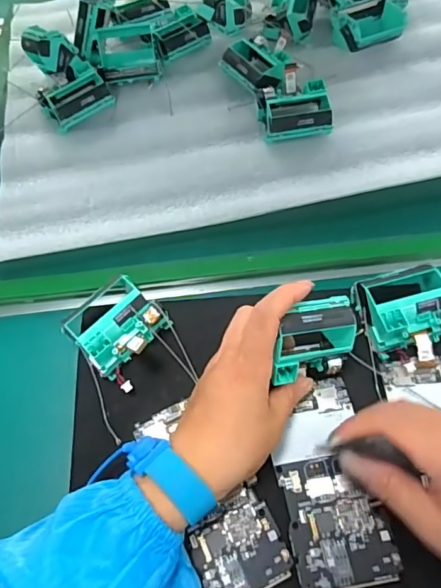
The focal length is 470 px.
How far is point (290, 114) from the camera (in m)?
0.461
